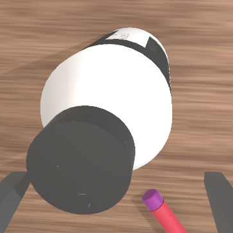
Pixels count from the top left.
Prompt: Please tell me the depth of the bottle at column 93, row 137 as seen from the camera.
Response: about 8.4 centimeters

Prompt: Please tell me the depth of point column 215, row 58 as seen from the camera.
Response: about 21.0 centimeters

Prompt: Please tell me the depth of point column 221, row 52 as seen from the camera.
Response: about 20.8 centimeters

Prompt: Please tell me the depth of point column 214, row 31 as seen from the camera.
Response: about 20.4 centimeters

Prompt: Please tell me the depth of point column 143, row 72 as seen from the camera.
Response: about 11.6 centimeters

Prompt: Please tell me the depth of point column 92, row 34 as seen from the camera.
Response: about 21.7 centimeters

